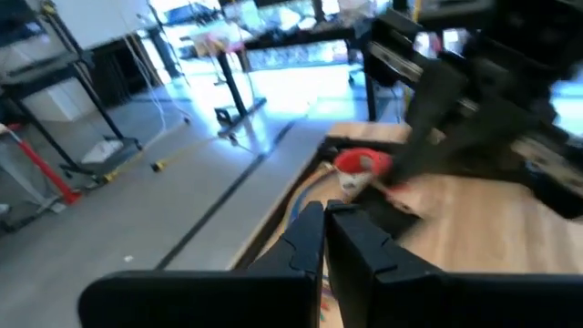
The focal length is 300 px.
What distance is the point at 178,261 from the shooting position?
5.622 ft

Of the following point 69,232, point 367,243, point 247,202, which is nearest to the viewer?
point 367,243

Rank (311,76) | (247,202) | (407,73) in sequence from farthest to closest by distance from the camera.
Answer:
(311,76) → (247,202) → (407,73)

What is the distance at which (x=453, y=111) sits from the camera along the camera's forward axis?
0.19m

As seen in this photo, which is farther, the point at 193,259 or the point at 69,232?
the point at 69,232

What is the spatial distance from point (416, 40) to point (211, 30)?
2304mm

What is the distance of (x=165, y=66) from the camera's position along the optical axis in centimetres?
444.8

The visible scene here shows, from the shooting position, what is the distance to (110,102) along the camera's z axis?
13.420 feet

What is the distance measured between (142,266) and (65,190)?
1.49 m

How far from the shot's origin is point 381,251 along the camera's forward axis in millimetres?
66

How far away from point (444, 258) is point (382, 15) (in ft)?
1.20

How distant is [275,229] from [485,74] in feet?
1.47

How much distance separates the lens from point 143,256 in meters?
1.82

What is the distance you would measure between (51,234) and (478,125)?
116.58 inches

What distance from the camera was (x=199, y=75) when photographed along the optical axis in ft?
15.09

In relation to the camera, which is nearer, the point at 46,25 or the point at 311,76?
the point at 46,25

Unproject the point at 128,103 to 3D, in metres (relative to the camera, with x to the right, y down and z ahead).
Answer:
(-2.504, -0.963, 4.432)

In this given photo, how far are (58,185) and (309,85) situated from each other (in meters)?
2.68

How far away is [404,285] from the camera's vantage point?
0.149ft

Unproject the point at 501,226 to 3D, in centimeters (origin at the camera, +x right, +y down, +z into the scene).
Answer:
(32.0, 9.2, 45.0)

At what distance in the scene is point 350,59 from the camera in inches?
134.77

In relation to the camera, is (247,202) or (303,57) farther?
(303,57)

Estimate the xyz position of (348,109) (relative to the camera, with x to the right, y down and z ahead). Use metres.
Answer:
(0.509, -0.538, 2.772)
